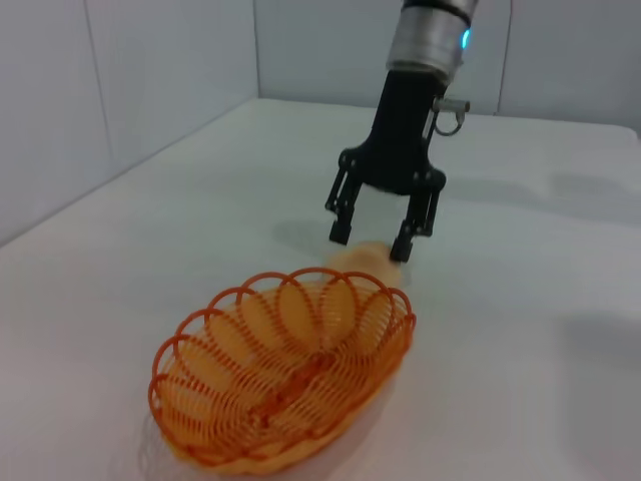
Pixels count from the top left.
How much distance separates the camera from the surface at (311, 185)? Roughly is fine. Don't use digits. sixty-five centimetres
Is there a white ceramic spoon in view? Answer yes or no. no
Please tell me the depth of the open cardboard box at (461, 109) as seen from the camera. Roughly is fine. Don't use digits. no open cardboard box visible
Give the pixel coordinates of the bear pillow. not in frame
